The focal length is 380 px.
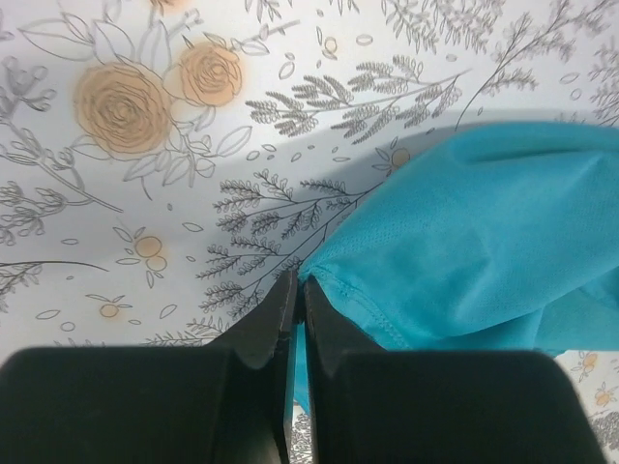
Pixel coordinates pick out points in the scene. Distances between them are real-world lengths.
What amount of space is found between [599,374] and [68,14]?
43.8 cm

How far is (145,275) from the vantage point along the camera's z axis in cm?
19.5

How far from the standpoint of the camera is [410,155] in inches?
8.02

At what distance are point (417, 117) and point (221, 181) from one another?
106 millimetres

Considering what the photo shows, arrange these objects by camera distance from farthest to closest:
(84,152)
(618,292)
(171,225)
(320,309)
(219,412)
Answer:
(618,292), (171,225), (84,152), (320,309), (219,412)

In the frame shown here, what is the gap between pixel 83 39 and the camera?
152 mm

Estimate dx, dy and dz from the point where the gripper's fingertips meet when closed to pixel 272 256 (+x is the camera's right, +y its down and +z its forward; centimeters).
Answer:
(-1.5, -0.6, 5.8)

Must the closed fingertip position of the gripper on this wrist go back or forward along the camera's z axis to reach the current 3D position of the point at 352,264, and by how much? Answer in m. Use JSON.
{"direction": "forward", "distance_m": 0.023}

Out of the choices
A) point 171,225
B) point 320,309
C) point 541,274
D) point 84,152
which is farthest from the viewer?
point 541,274

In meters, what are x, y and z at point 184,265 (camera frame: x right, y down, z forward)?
(-0.062, 0.016, 0.198)

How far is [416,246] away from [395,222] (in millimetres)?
22

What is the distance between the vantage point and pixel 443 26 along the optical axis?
182 mm

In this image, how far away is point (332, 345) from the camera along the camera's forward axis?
0.257 feet

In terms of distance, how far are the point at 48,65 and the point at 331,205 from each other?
0.459ft

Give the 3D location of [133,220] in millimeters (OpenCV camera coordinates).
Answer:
(-82, -7, 184)

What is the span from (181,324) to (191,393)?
19.2 cm

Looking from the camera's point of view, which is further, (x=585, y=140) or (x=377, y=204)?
(x=585, y=140)

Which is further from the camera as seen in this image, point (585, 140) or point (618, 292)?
point (618, 292)

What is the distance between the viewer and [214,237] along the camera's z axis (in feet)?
0.643

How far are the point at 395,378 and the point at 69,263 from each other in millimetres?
195

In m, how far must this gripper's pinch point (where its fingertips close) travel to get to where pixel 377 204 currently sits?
0.054

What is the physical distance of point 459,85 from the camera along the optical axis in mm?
195

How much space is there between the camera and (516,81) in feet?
0.661

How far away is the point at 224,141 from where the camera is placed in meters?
0.179

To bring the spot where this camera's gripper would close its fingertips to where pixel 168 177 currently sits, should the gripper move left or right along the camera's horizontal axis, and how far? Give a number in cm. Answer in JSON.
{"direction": "left", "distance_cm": 6.2}

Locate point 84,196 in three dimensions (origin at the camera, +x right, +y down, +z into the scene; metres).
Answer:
(-0.101, -0.018, 0.174)

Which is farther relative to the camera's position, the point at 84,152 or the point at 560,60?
the point at 560,60
